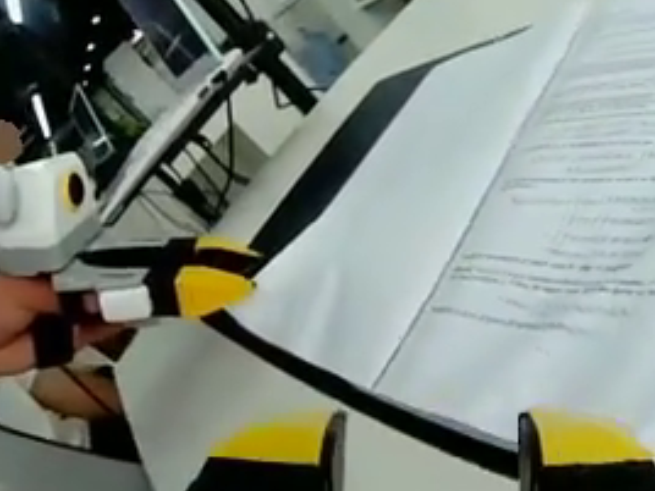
camera depth of the surface at (485, 1) ... 0.505 meters
measured distance the surface at (35, 208) to the surface at (482, 79) ... 0.329 meters
the surface at (338, 394) depth (from camera) ... 0.251 meters
straight-line distance the surface at (50, 362) to the surface at (162, 323) ... 0.203 meters
depth reading for the surface at (162, 323) ... 0.535 meters
real distance the surface at (438, 103) to the surface at (485, 1) ... 0.209 meters
